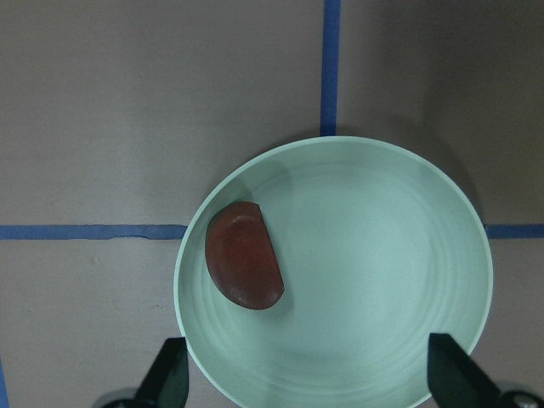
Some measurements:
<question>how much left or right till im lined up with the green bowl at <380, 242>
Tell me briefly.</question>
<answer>5.7 cm right or so.</answer>
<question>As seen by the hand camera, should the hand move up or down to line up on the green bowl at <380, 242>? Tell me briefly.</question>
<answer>Up, in the image.</answer>
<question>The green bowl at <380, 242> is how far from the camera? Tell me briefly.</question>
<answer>Roughly 26.0 cm.</answer>
